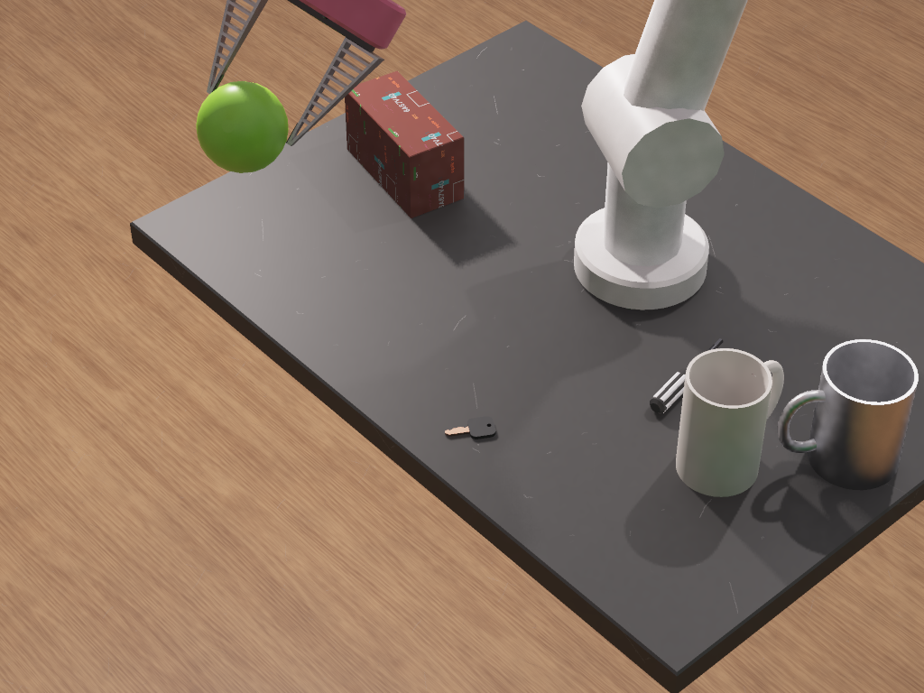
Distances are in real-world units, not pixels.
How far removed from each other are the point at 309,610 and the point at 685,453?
1.185 meters

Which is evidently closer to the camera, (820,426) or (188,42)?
(820,426)

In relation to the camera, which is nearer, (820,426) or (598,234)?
(820,426)

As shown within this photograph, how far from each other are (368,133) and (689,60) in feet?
1.311

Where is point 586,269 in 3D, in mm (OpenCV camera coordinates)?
(118, -73, 1830)

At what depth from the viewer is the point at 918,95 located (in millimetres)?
3628

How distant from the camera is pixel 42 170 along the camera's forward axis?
3.454m

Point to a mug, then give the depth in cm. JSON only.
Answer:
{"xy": [853, 426], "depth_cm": 161.1}

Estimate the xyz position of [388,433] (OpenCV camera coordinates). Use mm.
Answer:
(-65, 77, 1709)

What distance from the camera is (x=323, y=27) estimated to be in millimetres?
3789

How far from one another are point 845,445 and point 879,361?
0.083 m

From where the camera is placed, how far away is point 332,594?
2.744 m

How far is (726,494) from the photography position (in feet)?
5.420

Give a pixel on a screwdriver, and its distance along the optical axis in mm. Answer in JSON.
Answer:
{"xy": [672, 389], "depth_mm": 1726}

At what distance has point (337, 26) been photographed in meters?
1.585

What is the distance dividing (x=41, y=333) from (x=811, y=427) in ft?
5.803

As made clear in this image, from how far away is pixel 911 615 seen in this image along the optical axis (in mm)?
2718

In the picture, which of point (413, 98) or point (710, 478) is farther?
point (413, 98)

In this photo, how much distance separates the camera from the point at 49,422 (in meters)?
2.993
